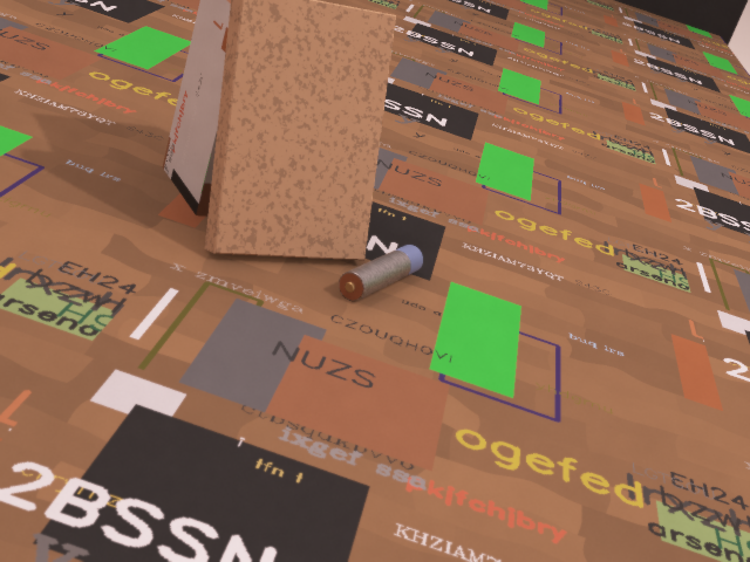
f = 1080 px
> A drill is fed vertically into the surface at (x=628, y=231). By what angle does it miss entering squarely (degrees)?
0
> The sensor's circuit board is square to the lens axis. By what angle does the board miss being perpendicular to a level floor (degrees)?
25
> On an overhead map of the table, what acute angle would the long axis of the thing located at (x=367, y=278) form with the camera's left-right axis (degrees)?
59
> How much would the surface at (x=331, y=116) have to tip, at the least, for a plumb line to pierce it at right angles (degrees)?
71
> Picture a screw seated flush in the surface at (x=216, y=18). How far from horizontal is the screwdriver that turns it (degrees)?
0
